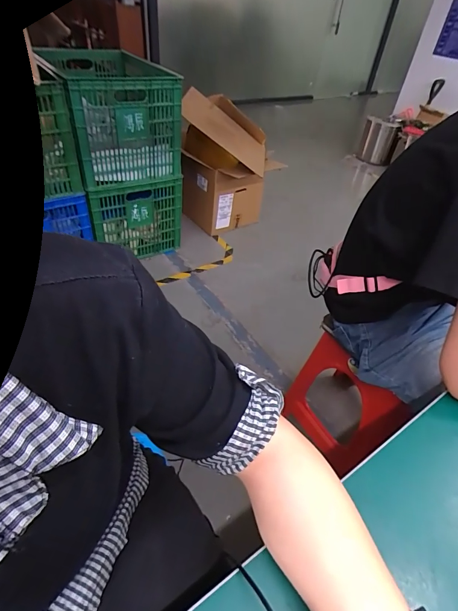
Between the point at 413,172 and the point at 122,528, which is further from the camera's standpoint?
the point at 413,172

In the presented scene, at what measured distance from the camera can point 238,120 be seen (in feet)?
6.026

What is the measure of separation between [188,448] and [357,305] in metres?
0.609

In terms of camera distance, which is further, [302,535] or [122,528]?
[122,528]

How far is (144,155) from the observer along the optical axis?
4.929 feet

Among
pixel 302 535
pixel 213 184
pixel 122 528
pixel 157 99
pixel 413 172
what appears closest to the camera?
pixel 302 535

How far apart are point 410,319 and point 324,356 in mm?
268

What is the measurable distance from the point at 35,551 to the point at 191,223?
183.1 cm

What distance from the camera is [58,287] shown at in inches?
7.15

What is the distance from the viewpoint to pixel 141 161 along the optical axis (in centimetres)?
151.5

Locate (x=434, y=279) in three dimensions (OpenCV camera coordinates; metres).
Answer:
(0.279, -0.035, 0.465)

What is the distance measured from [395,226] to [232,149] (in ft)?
4.149

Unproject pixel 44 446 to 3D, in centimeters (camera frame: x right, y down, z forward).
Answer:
(-9.0, 6.9, 16.8)

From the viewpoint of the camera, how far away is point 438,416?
1.378 ft

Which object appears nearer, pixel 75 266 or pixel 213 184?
pixel 75 266

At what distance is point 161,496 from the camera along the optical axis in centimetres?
47.8

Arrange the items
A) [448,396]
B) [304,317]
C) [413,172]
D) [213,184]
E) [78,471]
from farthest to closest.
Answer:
[213,184]
[304,317]
[413,172]
[448,396]
[78,471]

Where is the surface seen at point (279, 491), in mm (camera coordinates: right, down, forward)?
(43, 160, 294)

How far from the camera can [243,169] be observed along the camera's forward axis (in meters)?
1.701

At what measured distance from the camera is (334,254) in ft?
3.038

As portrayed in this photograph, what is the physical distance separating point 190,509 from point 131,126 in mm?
1398

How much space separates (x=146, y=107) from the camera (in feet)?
4.511
